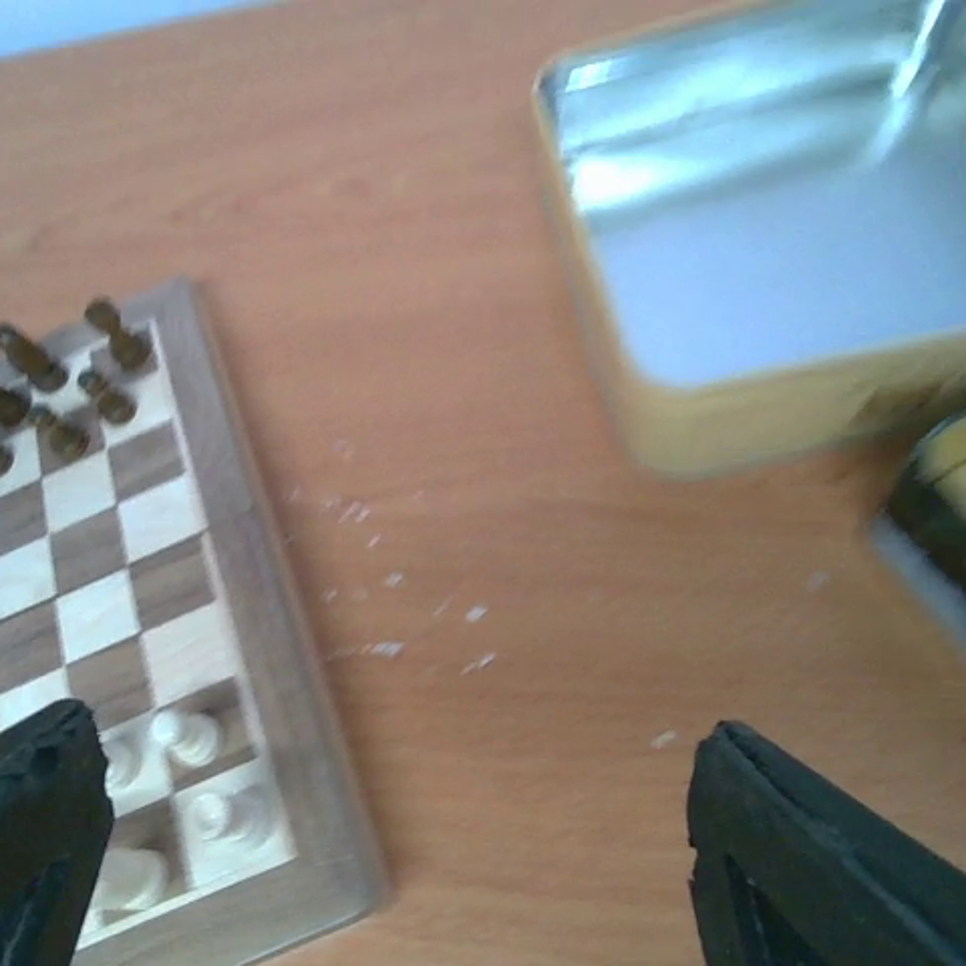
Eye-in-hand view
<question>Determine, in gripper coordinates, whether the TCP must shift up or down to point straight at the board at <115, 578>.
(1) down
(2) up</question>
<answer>(1)</answer>
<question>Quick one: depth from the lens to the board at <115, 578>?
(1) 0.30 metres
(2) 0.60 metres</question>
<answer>(1)</answer>
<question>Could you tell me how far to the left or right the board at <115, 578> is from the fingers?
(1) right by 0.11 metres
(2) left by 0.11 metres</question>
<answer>(2)</answer>
